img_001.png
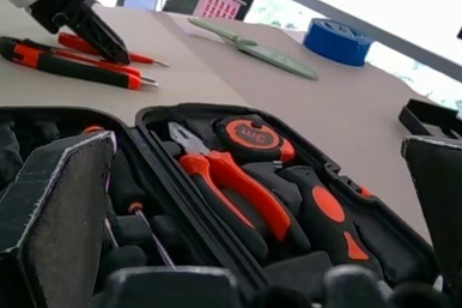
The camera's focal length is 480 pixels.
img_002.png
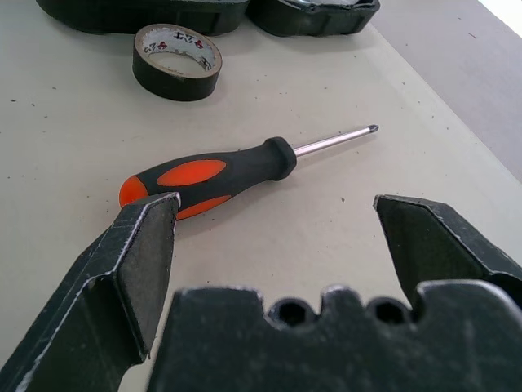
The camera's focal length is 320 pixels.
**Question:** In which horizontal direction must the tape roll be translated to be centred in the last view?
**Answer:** right

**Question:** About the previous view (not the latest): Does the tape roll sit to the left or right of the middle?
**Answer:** right

